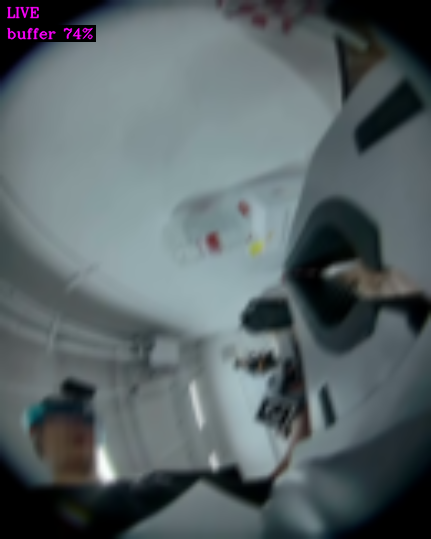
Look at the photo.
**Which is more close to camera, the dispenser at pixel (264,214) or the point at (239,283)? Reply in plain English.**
The dispenser at pixel (264,214), it seems.

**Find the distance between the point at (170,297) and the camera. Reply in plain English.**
1.45 meters, roughly.

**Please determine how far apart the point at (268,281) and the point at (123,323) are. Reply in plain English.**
Somewhere around 2.47 meters.

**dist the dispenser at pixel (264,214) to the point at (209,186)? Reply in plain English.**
Close to 0.34 meters.

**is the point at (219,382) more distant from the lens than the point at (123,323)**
yes

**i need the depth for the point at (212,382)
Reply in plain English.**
I'd say 3.26 meters.

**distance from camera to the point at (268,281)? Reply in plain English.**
It's 1.68 meters away.

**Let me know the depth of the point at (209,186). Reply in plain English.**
0.60 meters or so.

